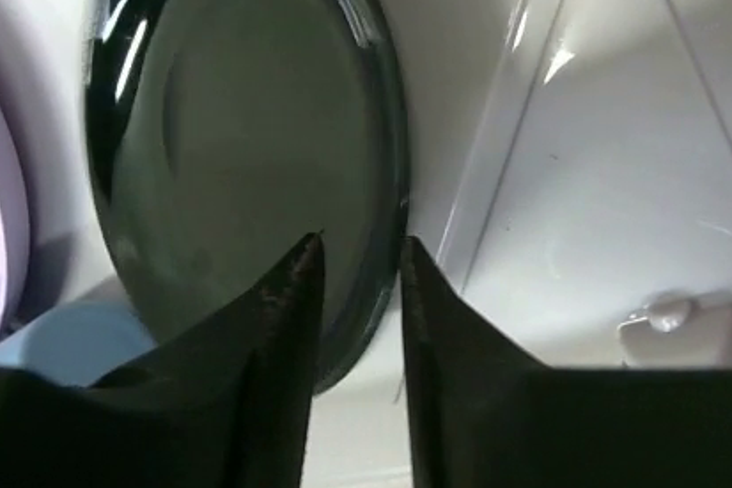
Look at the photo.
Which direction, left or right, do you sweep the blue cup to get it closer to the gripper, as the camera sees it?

Right.

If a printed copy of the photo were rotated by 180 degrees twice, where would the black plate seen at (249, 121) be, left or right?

Left.

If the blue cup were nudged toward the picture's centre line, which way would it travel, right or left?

Right.

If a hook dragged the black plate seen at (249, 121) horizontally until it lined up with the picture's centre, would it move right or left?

Right.

